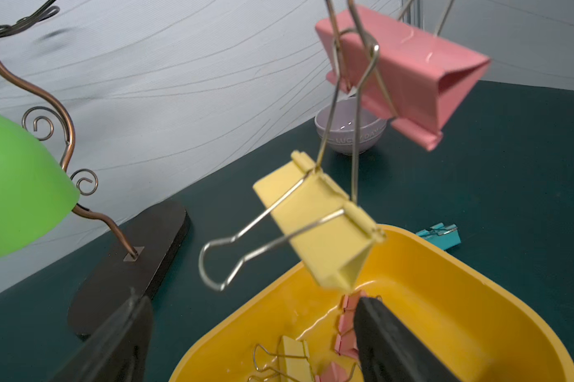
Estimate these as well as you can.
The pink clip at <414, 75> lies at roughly 6.7 cm from the camera.
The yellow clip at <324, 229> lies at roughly 9.5 cm from the camera.
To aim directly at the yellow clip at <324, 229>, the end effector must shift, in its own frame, up.
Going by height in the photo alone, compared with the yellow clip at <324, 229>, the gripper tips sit lower.
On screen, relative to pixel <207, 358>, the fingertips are higher.
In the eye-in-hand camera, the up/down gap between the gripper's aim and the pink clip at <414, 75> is 7.4 cm up.
